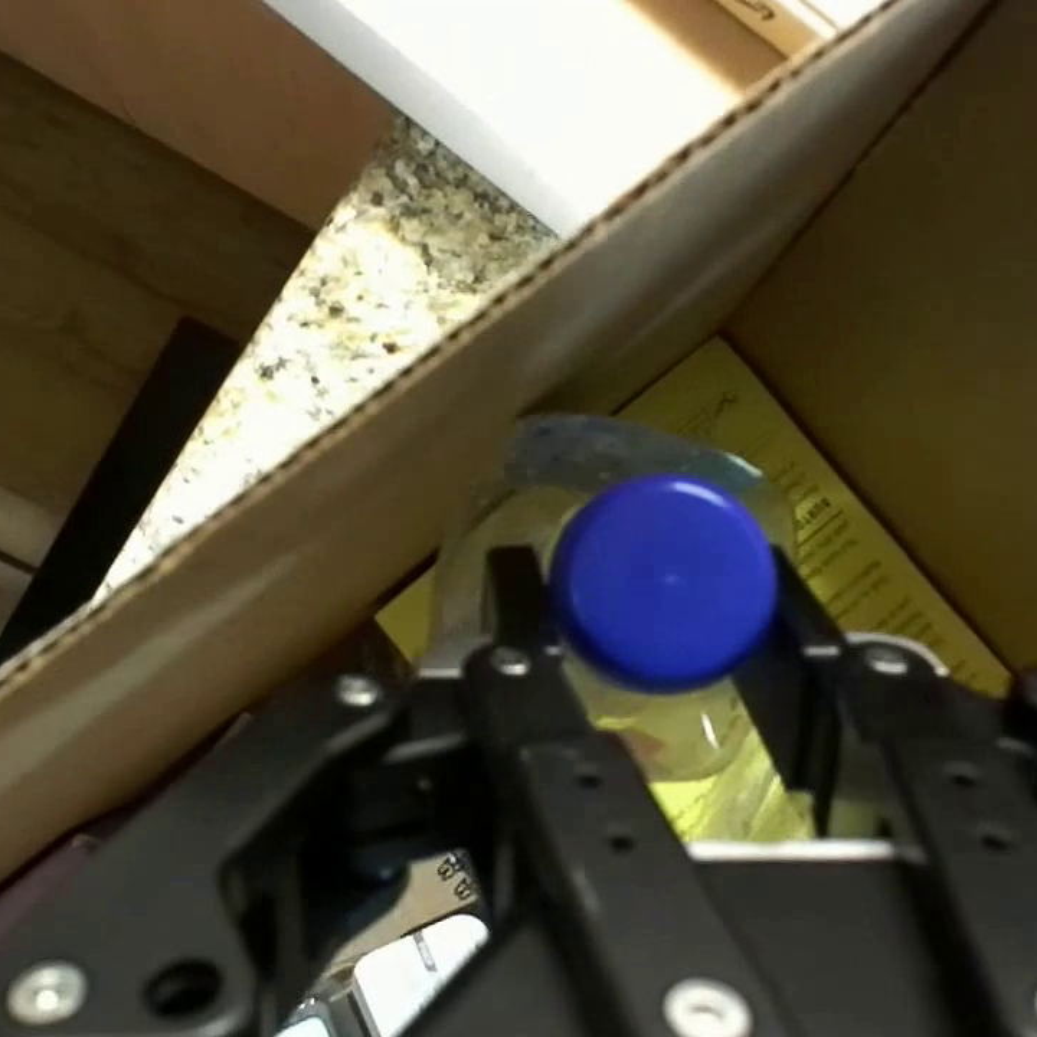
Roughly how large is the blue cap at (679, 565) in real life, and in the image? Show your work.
Physical size ≈ 3.1 cm
Opposite edges: (586, 659), (741, 504)
Size in pixels = √((741 - 586)² + (659 - 504)²) = 219 px
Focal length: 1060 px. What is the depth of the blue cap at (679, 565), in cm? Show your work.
Depth = focal length × physical size / size in pixels = 1060 × 3.1 / 219 = 15.0 cm
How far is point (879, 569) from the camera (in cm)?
31.4
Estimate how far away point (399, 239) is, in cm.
37.9
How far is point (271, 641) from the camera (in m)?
0.23
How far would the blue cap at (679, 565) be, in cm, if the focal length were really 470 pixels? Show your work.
Depth = focal length × physical size / size in pixels = 470 × 3.1 / 219 = 6.7 cm
